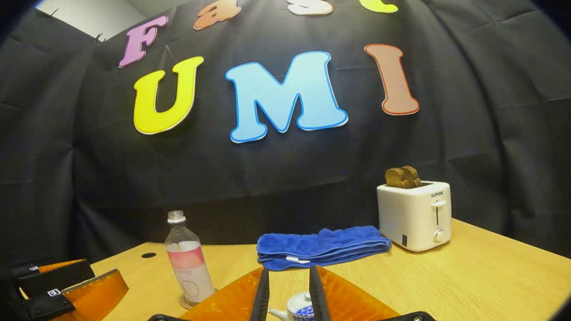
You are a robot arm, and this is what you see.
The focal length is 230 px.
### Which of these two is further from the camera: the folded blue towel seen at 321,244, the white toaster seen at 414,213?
folded blue towel

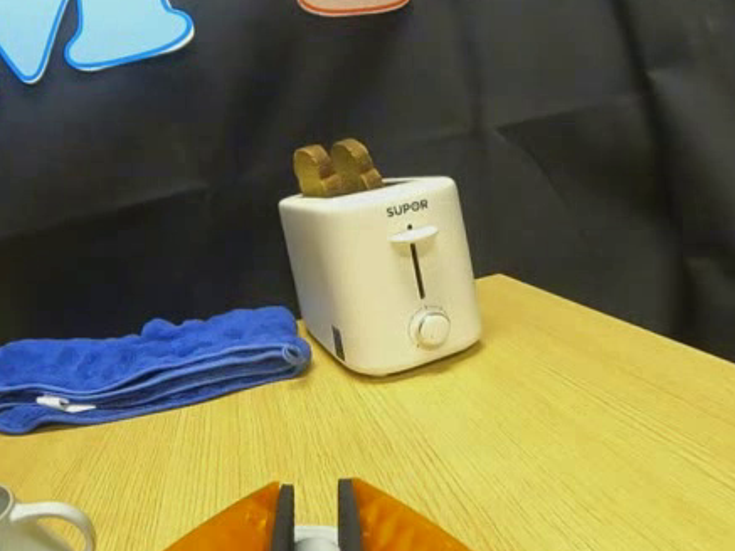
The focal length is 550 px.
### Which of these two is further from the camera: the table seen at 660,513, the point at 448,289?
point at 448,289

